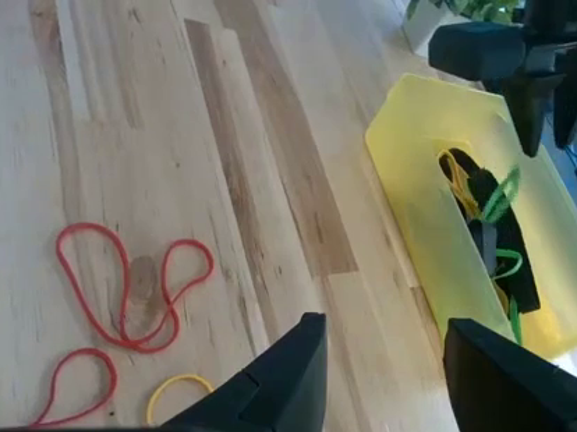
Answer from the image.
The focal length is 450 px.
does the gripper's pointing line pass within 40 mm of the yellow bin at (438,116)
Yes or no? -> No.
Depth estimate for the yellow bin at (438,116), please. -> 448 mm.
